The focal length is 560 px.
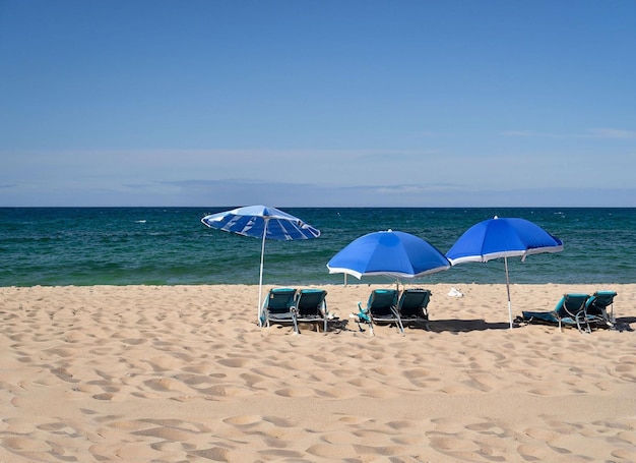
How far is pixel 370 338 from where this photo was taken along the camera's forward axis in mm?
7691

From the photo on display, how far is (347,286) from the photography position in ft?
49.1

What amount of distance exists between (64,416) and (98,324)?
155 inches

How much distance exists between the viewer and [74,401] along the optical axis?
4.76 metres

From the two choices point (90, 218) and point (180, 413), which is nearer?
point (180, 413)

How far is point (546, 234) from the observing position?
8352 mm

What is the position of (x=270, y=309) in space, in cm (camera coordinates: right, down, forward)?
(-73, 121, 861)

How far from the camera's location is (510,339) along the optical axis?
7809 millimetres

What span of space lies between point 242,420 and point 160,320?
4.72 metres

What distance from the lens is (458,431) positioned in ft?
14.1

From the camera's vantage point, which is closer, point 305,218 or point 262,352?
point 262,352

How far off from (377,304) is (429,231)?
42.4 metres

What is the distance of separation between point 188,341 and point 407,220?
7033cm

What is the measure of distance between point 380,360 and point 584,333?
12.5ft

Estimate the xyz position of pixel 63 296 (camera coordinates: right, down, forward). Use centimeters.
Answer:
(-544, 139, 1188)

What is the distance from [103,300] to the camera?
11062 mm

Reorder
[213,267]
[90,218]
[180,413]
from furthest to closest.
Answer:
[90,218] → [213,267] → [180,413]

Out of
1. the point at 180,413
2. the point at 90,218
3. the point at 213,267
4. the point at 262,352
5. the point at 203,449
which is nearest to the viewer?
the point at 203,449

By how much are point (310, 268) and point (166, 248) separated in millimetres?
10954

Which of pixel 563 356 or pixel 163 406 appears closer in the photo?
pixel 163 406

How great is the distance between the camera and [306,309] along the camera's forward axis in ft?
28.3

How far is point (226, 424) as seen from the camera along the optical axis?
4344 mm

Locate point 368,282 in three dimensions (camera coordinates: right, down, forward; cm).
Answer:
(167, 168, 1841)
